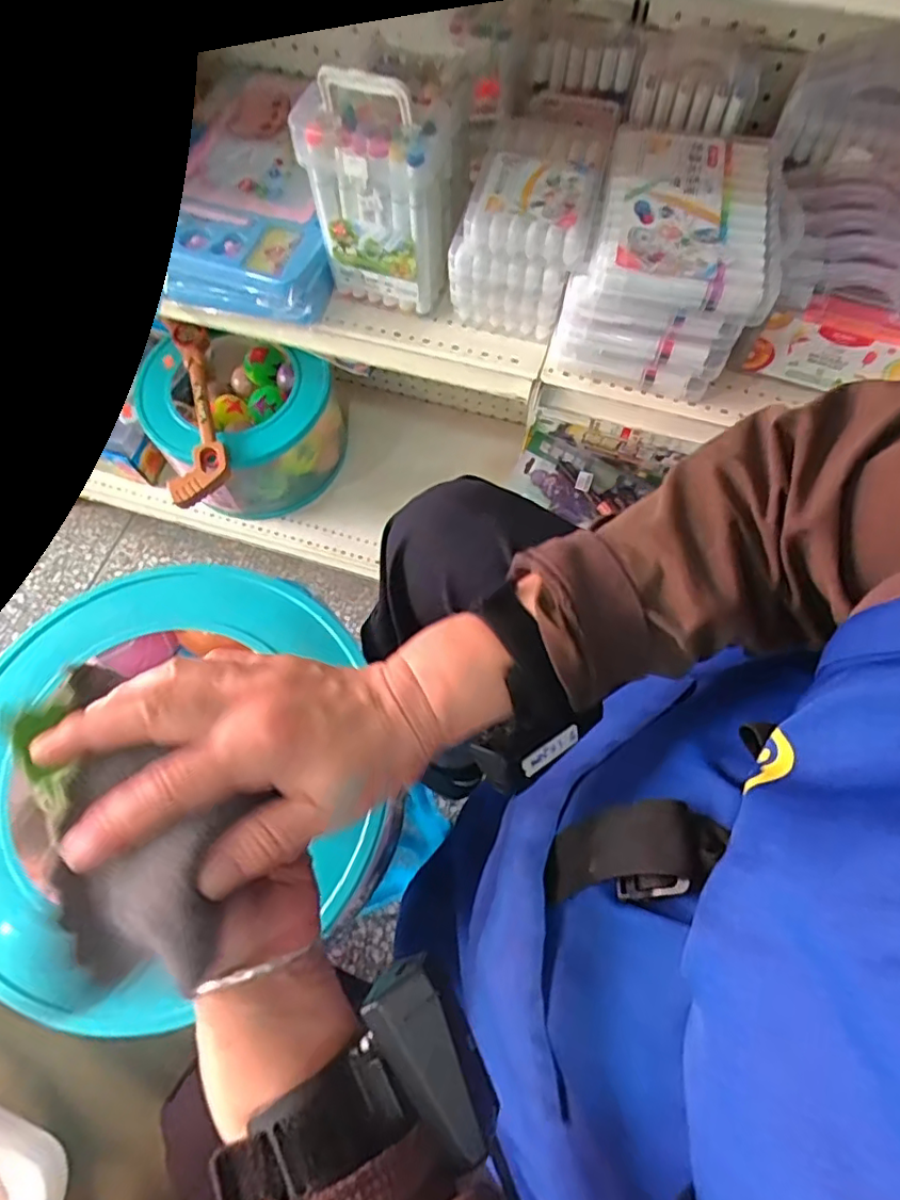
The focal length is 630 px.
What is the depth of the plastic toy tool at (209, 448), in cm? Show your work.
Opposite edges: (189, 324), (187, 508)
Physical size across the line of sight: about 28.5 cm
Size in pixels = sqrt((189 - 187)^2 + (508 - 324)^2) = 184 px
Distance from the camera = focal length * physical size / size in pixels = 630 * 28.5 / 184 = 97.6 cm
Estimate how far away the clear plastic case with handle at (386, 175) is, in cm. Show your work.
Opposite edges: (375, 72), (375, 302)
Physical size across the line of sight: about 20.9 cm
Size in pixels = 302 - 72 = 230 px
Distance from the camera = focal length * physical size / size in pixels = 630 * 20.9 / 230 = 57.2 cm
